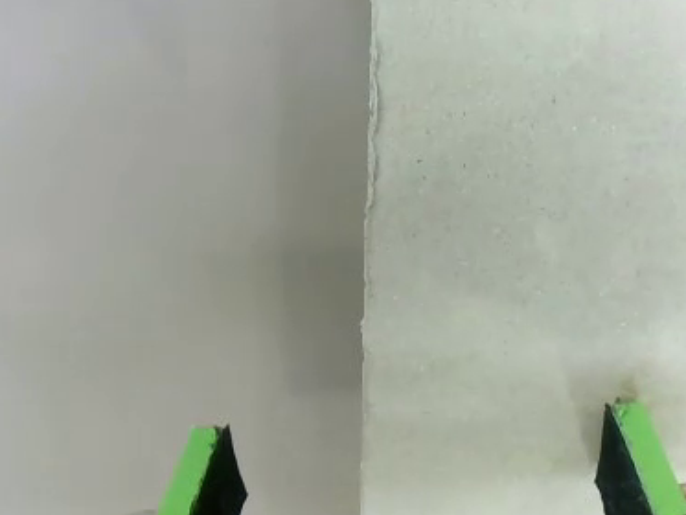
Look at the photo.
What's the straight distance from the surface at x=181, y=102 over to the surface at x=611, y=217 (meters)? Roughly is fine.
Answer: 0.16
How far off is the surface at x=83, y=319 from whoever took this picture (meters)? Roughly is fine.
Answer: 0.26
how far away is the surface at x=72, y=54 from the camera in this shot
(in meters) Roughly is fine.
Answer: 0.23
